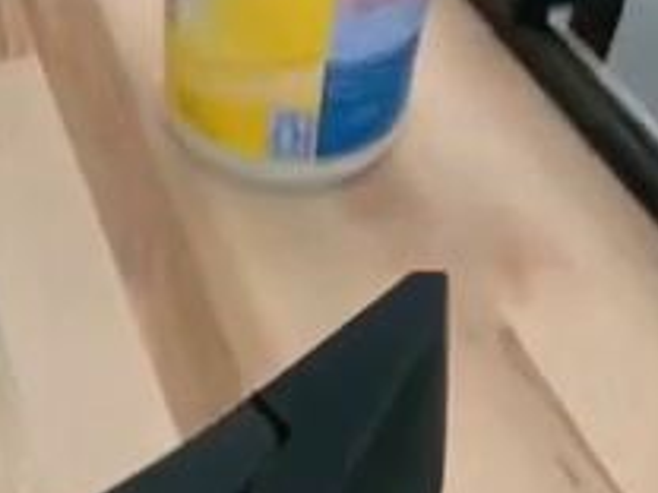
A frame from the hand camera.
Query: Camera-to-surface at [321, 244] range? Tell me briefly.
Result: I'd estimate 42.1 cm.
Query: Tell me the distance between the surface at [153, 475] and the surface at [368, 64]. Tell me briefly.
Result: roughly 34.2 cm
Query: Check which of the surface at [482, 210] and the surface at [58, 333] is farther from the camera. Tell me briefly.
Result: It would be the surface at [482, 210].
Query: Need depth of the surface at [368, 64] from the camera. Tell me briefly.
Result: 40.0 cm, roughly.
